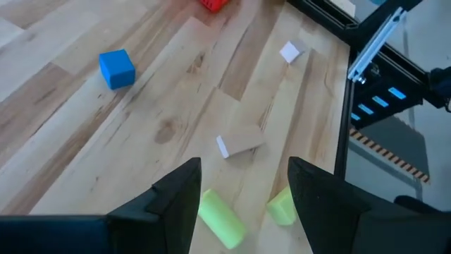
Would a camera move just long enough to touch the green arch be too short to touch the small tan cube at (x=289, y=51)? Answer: yes
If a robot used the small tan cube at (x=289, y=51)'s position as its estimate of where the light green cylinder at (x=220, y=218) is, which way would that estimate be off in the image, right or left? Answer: right
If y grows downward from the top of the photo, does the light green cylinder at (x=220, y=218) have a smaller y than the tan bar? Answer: no
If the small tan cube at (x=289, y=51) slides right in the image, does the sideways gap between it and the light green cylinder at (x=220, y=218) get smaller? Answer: no
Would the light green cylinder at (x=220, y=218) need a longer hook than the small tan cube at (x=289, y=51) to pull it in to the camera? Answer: no
